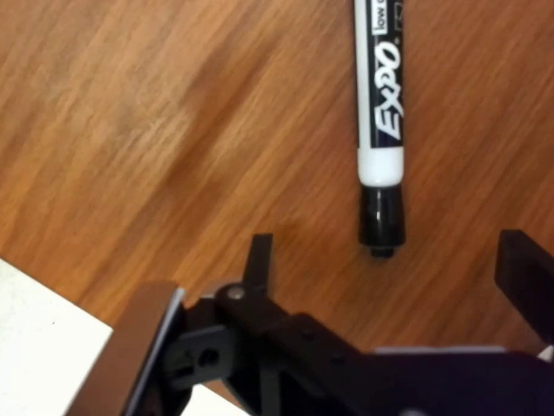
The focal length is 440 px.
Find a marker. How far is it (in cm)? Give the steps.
Pixel: (381, 101)
Opposite edges: (357, 119), (403, 118)
Size in the image = √((403 - 357)² + (119 - 118)²) = 46 px
True size ≈ 1.6 cm
Distance = focal length × true size / size in the image = 440 × 1.6 / 46 = 15.3 cm
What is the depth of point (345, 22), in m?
0.17
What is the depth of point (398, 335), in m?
0.19
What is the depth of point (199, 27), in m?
0.17
